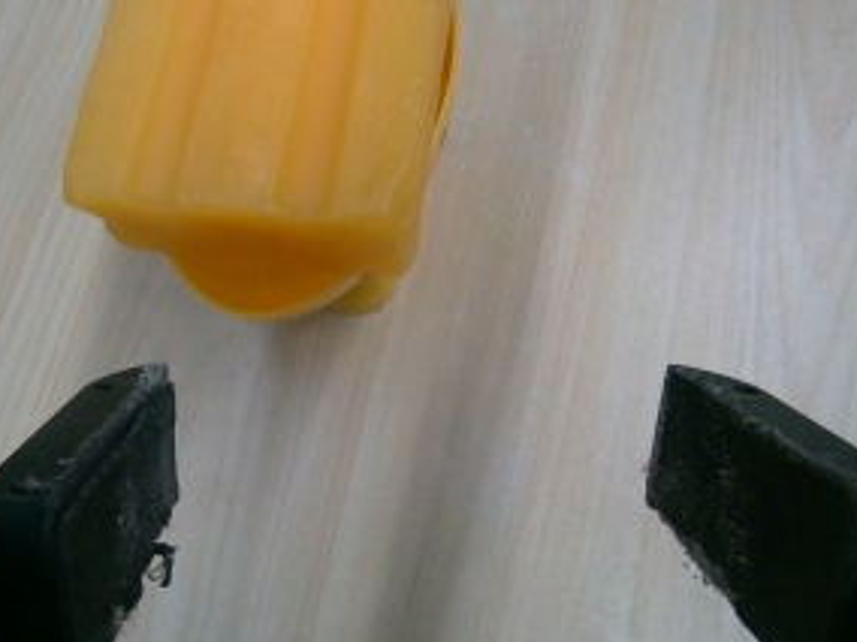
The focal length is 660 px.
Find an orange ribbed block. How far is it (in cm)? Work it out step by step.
Pixel: (264, 110)
Edge pixels: (67, 159), (433, 159)
Span in the image = 433 - 67 = 366 px
True span: about 7.2 cm
Depth = focal length * true span / span in the image = 660 * 7.2 / 366 = 13.0 cm
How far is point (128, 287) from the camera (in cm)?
21.8
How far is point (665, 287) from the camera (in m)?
0.194
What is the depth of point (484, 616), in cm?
18.0
